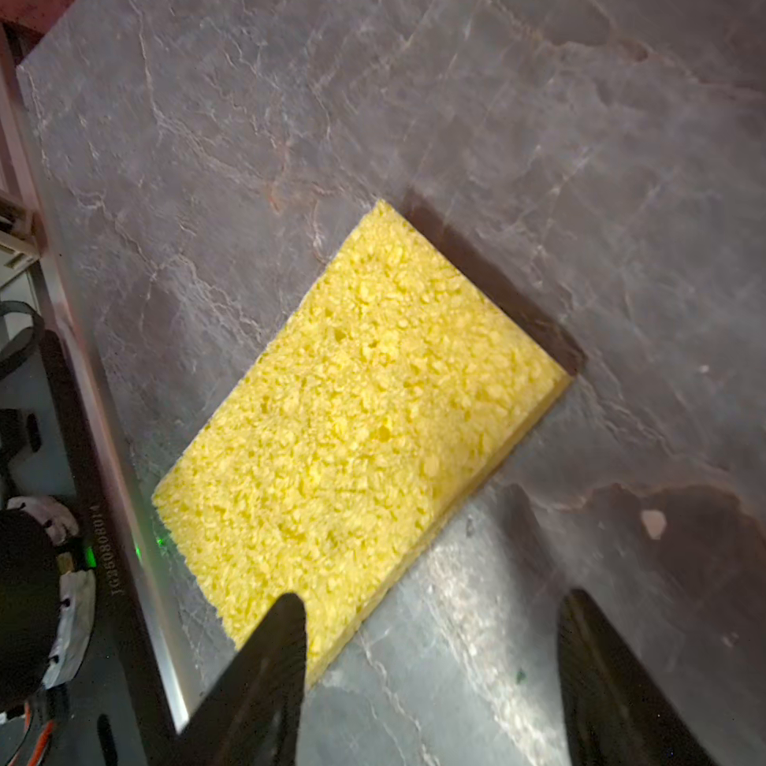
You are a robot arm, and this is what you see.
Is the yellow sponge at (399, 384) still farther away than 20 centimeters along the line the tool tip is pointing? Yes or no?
no

